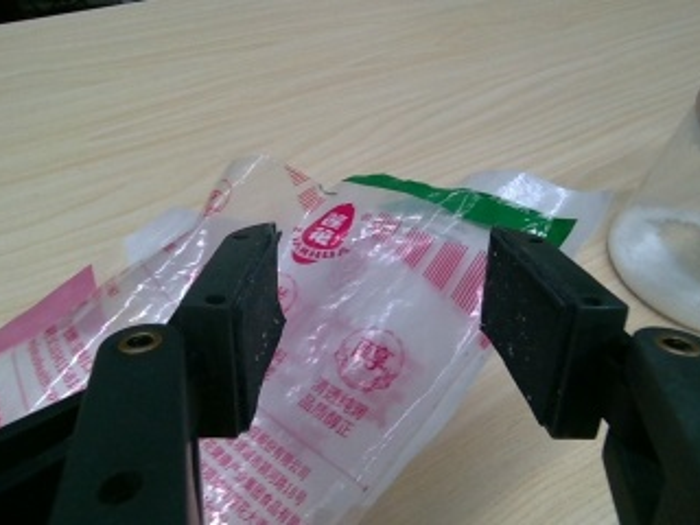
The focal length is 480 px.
point [47, 101] to point [650, 335] depth separation - 0.222 m
point [55, 73] to point [364, 344] depth separation - 0.174 m
point [27, 36] to point [663, 156] depth separation - 0.145 m
range to point [375, 283] - 0.153 m
